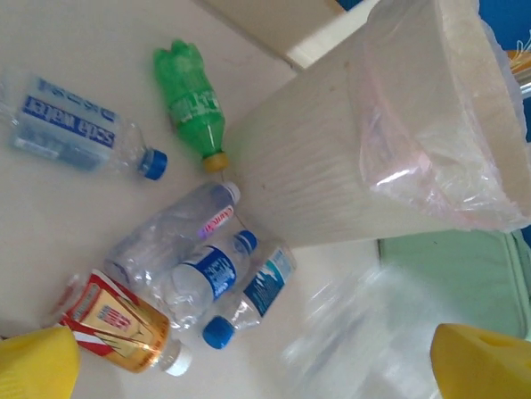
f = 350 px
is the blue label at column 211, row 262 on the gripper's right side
No.
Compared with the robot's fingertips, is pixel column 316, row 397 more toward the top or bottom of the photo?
Bottom.
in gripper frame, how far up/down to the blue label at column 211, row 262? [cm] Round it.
Down: 14 centimetres.
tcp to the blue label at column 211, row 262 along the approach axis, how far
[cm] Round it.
24 centimetres.
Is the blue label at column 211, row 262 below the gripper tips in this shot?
No.
